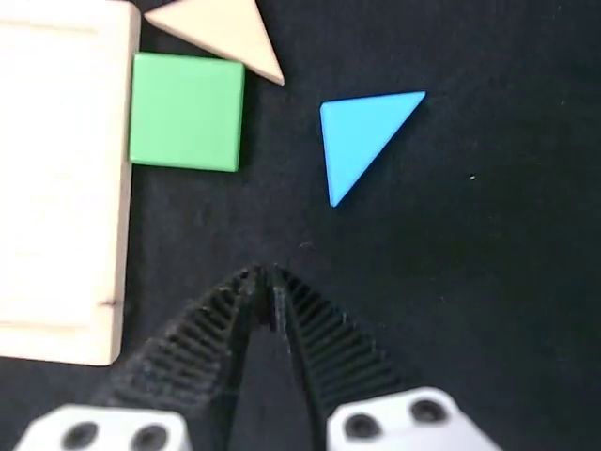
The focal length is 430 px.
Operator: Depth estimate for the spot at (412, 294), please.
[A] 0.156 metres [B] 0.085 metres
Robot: A
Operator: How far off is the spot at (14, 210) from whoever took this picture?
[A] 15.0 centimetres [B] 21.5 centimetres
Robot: A
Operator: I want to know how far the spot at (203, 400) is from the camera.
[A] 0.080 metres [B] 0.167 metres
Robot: A
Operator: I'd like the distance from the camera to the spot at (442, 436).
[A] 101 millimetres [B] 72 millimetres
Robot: B
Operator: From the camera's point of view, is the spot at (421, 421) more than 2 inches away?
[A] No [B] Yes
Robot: B
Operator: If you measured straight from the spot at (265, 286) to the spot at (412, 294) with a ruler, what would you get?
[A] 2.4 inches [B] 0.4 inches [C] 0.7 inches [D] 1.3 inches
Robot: A
